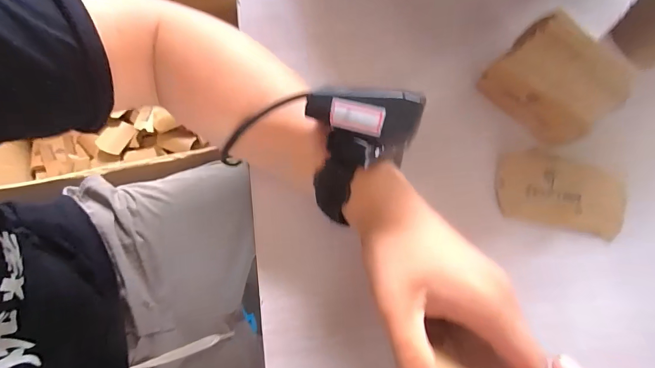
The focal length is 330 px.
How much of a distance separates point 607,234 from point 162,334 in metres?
0.50

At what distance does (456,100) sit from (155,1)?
0.28 metres

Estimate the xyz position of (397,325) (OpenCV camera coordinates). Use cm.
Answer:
(3.9, 7.9, 18.2)

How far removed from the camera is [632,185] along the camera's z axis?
28.9 centimetres

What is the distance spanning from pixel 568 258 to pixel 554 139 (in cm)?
10.2

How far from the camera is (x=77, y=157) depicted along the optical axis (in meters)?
0.78

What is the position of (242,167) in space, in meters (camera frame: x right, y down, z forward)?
(-0.126, -0.024, 0.482)

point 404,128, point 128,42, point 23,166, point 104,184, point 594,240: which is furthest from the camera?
point 23,166

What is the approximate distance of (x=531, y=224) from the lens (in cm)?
28.1

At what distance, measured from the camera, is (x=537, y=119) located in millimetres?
279

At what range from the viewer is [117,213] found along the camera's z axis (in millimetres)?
442

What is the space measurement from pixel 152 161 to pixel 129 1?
1.199ft

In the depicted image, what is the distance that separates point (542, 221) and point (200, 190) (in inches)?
16.44

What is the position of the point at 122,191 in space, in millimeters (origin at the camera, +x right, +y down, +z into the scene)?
(-295, 11, 469)

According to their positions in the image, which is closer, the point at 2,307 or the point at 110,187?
the point at 2,307

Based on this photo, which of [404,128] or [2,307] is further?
[2,307]

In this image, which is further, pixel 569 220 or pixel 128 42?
pixel 569 220

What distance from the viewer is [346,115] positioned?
19.9 centimetres

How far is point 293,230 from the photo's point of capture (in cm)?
27.8

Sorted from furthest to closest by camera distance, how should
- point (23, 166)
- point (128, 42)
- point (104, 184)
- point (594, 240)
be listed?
point (23, 166)
point (104, 184)
point (594, 240)
point (128, 42)

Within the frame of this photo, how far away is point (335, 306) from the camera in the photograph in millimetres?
265

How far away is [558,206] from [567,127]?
68mm

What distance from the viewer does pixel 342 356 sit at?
0.842 ft
